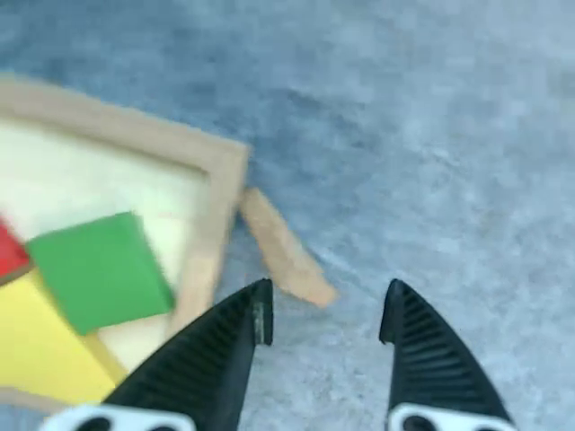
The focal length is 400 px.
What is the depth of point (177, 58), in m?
0.12
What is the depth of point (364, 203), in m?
0.13
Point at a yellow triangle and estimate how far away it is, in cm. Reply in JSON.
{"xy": [47, 359], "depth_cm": 14.2}
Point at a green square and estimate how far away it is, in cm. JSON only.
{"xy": [99, 267], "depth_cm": 13.0}
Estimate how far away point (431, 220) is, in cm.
13.3
